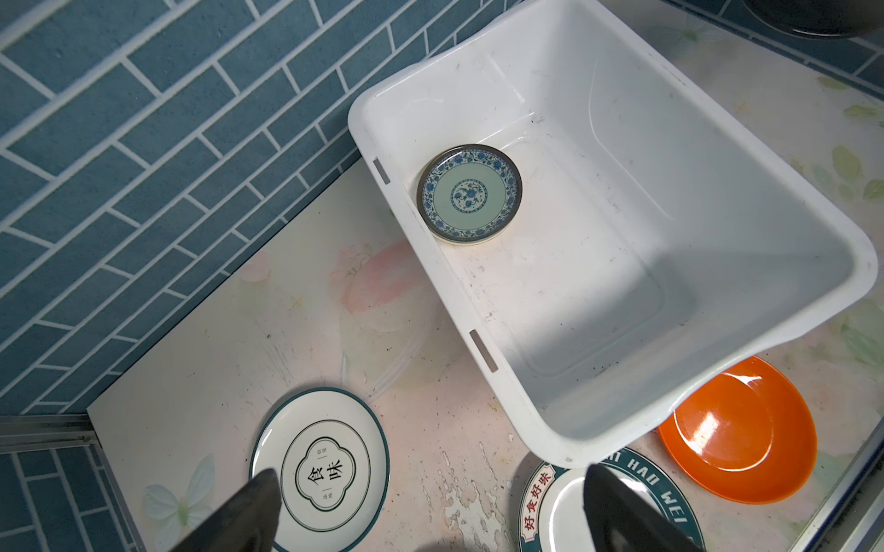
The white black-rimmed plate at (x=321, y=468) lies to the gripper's left.
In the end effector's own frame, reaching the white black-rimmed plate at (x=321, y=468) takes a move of 133 mm left, 262 mm down and 202 mm forward.
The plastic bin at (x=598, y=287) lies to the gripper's right.
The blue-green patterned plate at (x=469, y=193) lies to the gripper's right.
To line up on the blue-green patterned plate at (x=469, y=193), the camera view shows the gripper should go up.
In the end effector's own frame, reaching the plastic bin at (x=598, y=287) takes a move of 227 mm right, 79 mm down and 307 mm forward.
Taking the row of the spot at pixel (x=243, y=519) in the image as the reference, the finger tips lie above it.
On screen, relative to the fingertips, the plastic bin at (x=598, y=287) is higher.
